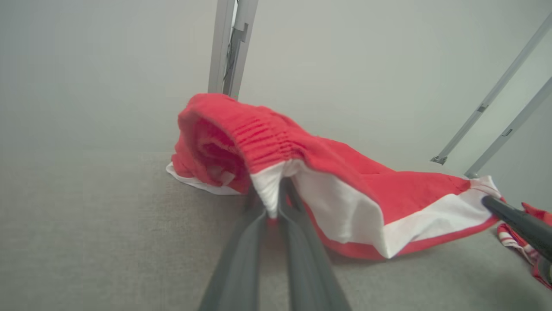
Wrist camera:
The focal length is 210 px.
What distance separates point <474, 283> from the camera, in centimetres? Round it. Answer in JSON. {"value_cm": 20}
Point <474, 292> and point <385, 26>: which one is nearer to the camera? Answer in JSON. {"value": "point <474, 292>"}
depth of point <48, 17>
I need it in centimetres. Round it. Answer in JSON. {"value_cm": 32}
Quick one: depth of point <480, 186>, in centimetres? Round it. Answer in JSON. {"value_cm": 20}
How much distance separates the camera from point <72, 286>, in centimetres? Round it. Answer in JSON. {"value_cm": 12}
